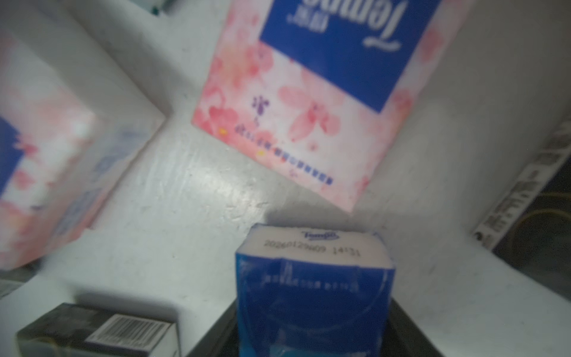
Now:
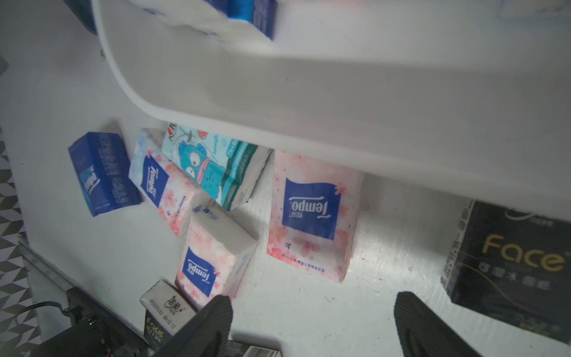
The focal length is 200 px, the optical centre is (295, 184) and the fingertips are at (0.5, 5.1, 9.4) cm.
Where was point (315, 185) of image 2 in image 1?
out of view
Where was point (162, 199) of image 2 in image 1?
out of view
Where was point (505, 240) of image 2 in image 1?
out of view
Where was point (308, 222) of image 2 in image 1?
[337, 51]
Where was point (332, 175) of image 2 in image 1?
out of view
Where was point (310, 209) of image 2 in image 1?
[355, 14]
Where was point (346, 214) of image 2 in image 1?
[432, 58]
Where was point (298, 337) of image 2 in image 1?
[215, 303]
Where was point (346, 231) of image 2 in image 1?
[413, 101]
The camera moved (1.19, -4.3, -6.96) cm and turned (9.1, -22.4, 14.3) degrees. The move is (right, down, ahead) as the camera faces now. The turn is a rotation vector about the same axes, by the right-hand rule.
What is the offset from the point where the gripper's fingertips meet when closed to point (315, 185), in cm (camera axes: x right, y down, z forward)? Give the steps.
Match in image 1: out of view, so can't triangulate
Depth by eye ~ 10.4 cm
Right of the camera = (x - centre x) * depth / focal length = (315 - 295) * 10.4 / 200 = 1.0 cm
Down from the camera = (y - centre y) * depth / focal length = (185 - 184) * 10.4 / 200 = 0.1 cm
From the fingertips = (right, down, depth) - fingertips = (1.0, 0.1, 10.4) - (0.5, 5.1, 9.4) = (0.5, -5.0, 1.0) cm
Between the fingers? no
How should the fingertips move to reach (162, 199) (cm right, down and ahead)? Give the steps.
Match in image 1: out of view, so can't triangulate
Depth by eye ~ 15.9 cm
Right of the camera ~ -10.7 cm
Down from the camera ~ 1.1 cm
From the fingertips = (right, down, depth) - fingertips = (-10.7, 1.1, 15.9) - (0.5, 5.1, 9.4) = (-11.2, -4.0, 6.5) cm
Between the fingers? no
